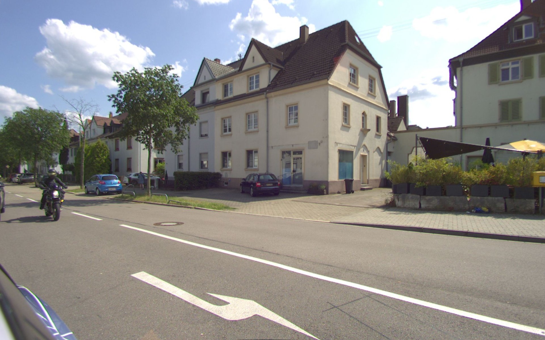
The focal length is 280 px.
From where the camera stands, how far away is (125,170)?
40.1m

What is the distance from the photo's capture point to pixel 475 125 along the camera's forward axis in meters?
22.9

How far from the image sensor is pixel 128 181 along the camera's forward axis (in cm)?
2918

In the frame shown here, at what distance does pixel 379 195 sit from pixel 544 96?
14890 millimetres

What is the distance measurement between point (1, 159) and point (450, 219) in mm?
72355

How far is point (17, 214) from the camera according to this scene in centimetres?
1080

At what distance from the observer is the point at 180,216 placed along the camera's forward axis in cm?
1023

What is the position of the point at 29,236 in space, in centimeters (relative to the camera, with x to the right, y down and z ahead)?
(-571, 157, 678)

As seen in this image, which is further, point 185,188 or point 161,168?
point 161,168

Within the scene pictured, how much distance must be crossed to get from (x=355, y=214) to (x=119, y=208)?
10197mm

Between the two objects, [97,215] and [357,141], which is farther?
[357,141]

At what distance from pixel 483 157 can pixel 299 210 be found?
63.5 feet

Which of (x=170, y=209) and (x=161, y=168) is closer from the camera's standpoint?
(x=170, y=209)

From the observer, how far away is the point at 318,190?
17835 mm

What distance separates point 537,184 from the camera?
9400mm

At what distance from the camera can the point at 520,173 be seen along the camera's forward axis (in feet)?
31.8

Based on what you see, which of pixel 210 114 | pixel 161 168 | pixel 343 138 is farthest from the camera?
pixel 161 168

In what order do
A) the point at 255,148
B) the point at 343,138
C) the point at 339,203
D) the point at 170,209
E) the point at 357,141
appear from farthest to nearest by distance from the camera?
the point at 255,148
the point at 357,141
the point at 343,138
the point at 339,203
the point at 170,209

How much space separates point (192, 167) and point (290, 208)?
59.3 feet

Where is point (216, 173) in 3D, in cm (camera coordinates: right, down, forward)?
(-467, 40, 2556)

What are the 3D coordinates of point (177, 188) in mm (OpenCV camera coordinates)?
(-7240, 1546, 22597)

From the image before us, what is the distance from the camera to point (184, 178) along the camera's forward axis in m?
22.7

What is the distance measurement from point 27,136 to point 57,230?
40.3 meters
